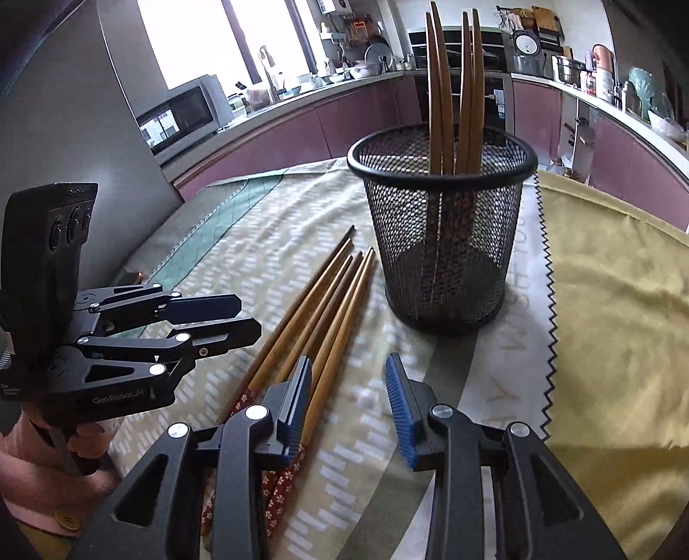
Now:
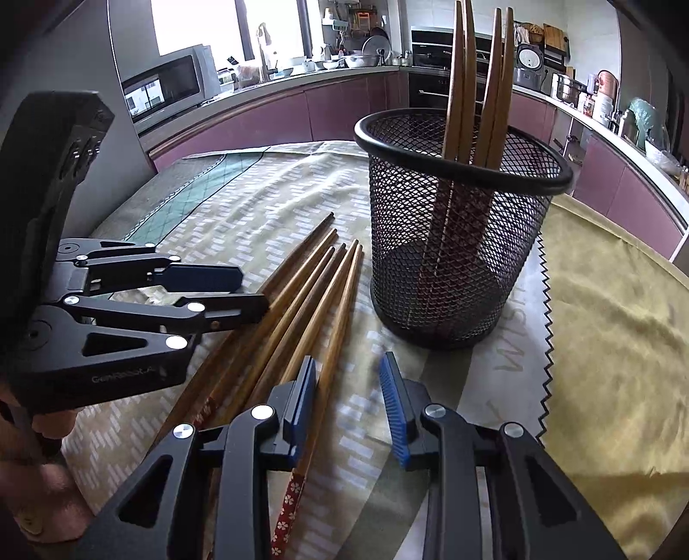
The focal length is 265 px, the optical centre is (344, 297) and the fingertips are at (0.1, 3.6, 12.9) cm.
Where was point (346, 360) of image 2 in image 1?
[366, 350]
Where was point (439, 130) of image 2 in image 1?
[424, 142]
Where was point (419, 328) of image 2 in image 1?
[427, 317]
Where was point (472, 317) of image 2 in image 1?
[473, 303]
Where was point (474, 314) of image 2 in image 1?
[474, 300]
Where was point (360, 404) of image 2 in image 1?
[378, 387]
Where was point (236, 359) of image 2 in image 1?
[270, 356]
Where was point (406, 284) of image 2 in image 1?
[410, 281]
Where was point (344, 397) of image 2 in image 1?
[364, 381]
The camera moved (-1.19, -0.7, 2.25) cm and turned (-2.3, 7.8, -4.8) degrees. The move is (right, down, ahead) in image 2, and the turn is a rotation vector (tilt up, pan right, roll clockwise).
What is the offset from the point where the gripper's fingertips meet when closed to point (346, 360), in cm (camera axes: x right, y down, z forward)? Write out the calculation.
Same point in image 1: (366, 350)
Lens distortion: small
Without the rotation = (366, 350) rotated by (2.3, -7.8, 4.8) degrees = (326, 339)
Shift in y = 339 − 360 = -21 px
Pixels from centre = 339 − 297 = 42 px
Depth = (focal length × move down − pixels from centre × move ahead) ÷ shift = (265 × (-0.7) − 42 × 2.25) ÷ (-21) = (-185.5 − 94.5) ÷ (-21) = -280 ÷ (-21) = 13.3 cm
Right of the camera = (x − centre x) × depth ÷ focal length = (346 − 344) × 13.3 ÷ 265 = 0.1 cm
Down from the camera = (y − centre y) × depth ÷ focal length = (360 − 297) × 13.3 ÷ 265 = 3.2 cm
Offset = (right, down, depth) − fingertips = (0.1, 3.2, 13.3) − (0.1, 3.6, 12.9) = (0.0, -0.4, 0.4) cm
Between the fingers? yes
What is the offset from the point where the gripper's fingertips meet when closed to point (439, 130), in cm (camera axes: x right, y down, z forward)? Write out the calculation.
Same point in image 1: (424, 142)
Lens distortion: significant, but it mostly cancels in the depth
Without the rotation = (424, 142) rotated by (2.3, -7.8, 4.8) degrees = (400, 139)
Shift in x = 400 − 439 = -39 px
Pixels from centre = 400 − 344 = 56 px
Depth = (focal length × move right − pixels from centre × move ahead) ÷ shift = (265 × (-1.19) − 56 × 2.25) ÷ (-39) = (-315.35 − 126) ÷ (-39) = -441.35 ÷ (-39) = 11.3 cm
Right of the camera ≈ 5.0 cm
Down from the camera ≈ -8.9 cm
Offset = (right, down, depth) − fingertips = (5.0, -8.9, 11.3) − (0.1, 3.6, 12.9) = (4.9, -12.5, -1.6) cm
Between the fingers? no
